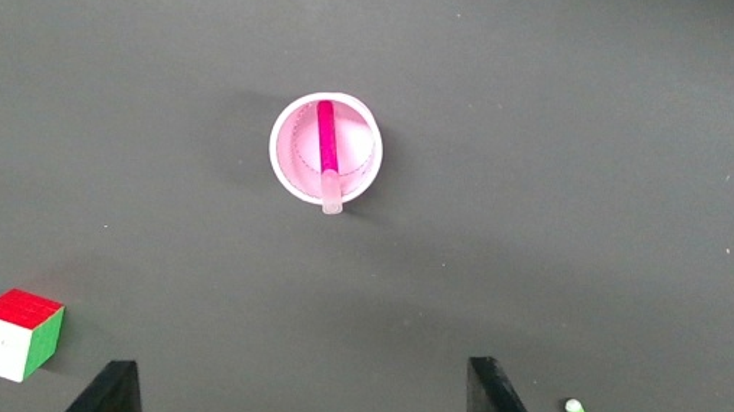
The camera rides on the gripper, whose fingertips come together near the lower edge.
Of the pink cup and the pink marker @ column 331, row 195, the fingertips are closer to the pink marker.
